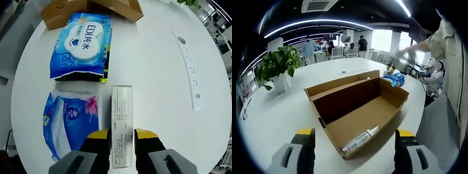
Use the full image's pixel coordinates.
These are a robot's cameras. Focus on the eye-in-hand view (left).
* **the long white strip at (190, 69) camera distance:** 216 mm
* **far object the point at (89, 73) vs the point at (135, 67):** the point at (135, 67)
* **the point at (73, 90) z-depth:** 172 mm
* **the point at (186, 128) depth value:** 169 mm
